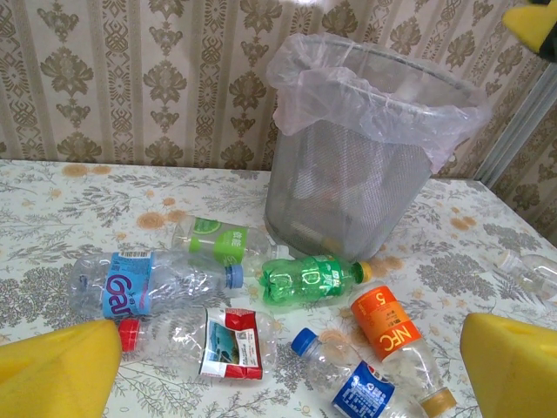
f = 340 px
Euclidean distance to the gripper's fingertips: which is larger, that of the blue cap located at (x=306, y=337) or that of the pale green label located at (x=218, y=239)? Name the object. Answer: The pale green label
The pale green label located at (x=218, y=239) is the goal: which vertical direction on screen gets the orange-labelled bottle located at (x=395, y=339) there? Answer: Up
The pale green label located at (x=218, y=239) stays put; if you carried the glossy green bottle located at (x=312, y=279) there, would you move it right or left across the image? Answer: Left
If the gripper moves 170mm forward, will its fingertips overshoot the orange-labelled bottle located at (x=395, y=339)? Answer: Nope
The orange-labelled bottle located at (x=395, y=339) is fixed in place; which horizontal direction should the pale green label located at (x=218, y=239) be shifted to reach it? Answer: Right
